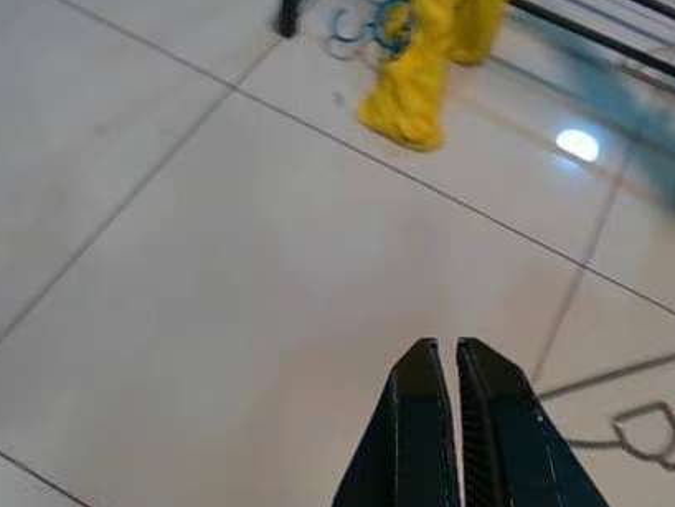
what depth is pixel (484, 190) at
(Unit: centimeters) Approx. 91.1cm.
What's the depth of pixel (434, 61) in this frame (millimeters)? Approx. 934mm.
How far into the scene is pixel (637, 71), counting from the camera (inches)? Approx. 41.2in.
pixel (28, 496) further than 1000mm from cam No.
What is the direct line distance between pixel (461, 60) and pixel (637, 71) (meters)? Approx. 0.299m.
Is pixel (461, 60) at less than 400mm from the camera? No.
